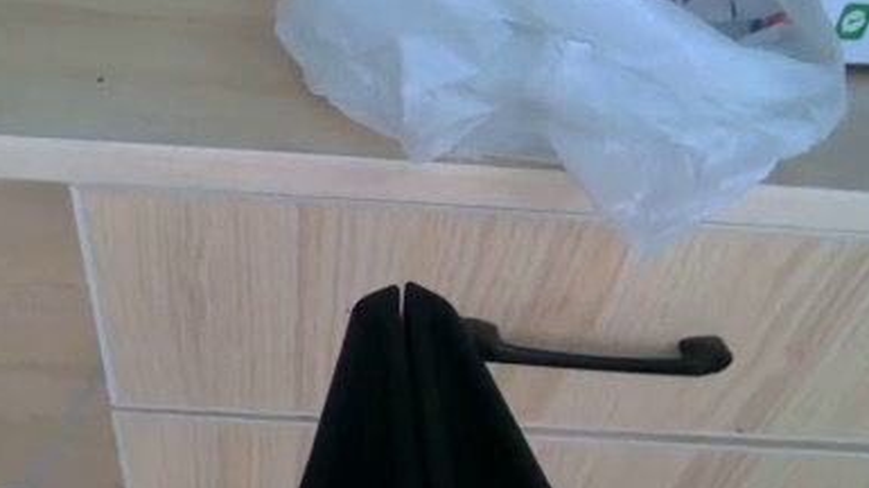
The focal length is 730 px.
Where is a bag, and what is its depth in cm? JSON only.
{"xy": [612, 46], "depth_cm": 19.4}
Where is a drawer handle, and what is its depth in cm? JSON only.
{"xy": [703, 360], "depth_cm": 32.4}
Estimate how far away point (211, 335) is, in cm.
31.6
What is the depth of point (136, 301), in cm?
30.1
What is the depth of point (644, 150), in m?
0.187
